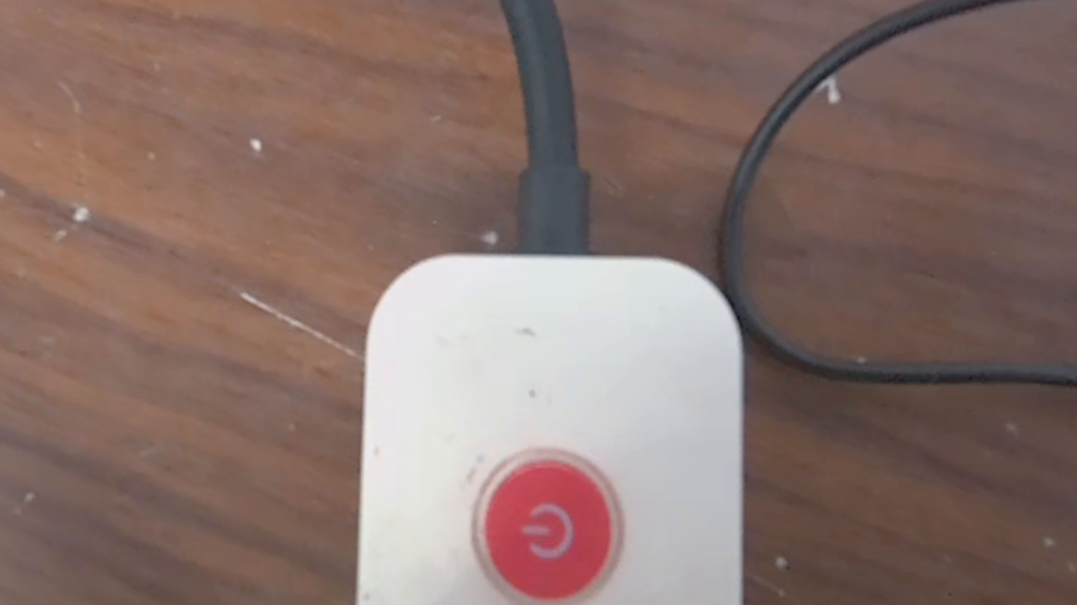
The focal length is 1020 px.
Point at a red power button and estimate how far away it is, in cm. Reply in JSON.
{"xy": [551, 510], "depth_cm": 10.0}
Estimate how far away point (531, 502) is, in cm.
10.0
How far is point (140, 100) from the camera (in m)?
0.144
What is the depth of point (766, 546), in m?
0.132
